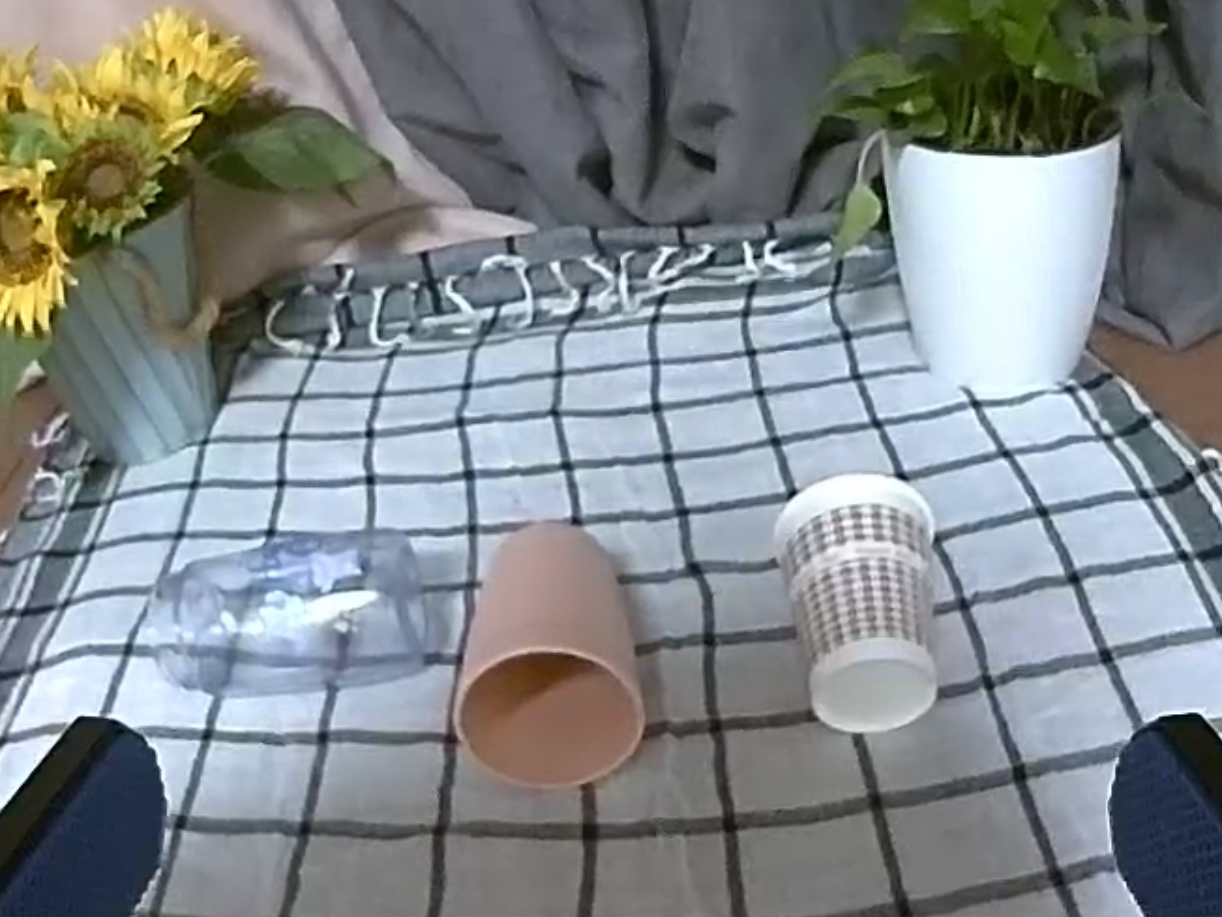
Prompt: Check whether the width of the patterned paper cup at pixel (853, 541) is under 7.5 centimetres.
A: Yes
B: No
Response: A

Prompt: Tell me which of the white potted plant at pixel (988, 117) and the patterned paper cup at pixel (853, 541) sits nearer to the lens.
A: the white potted plant
B: the patterned paper cup
Response: B

Prompt: What's the overall length of the patterned paper cup at pixel (853, 541)?
A: 11.0 centimetres
B: 6.9 centimetres
Response: A

